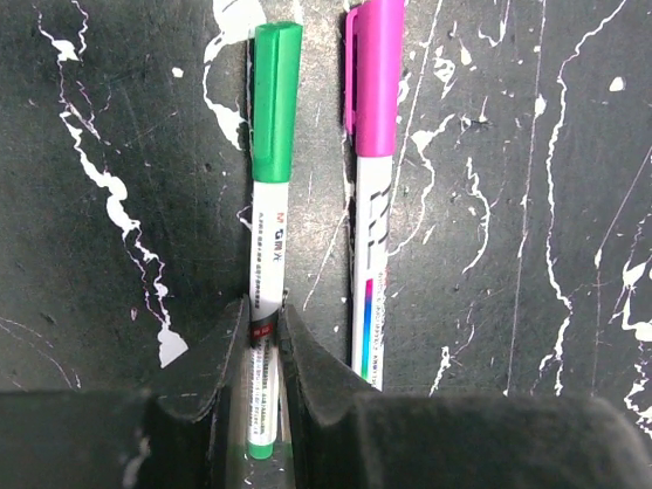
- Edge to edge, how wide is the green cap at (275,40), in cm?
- 1 cm
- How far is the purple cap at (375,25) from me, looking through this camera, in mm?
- 117 mm
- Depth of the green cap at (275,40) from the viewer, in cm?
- 11 cm
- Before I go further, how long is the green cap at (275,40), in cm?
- 4 cm
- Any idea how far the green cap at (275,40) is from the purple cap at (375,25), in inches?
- 1 in
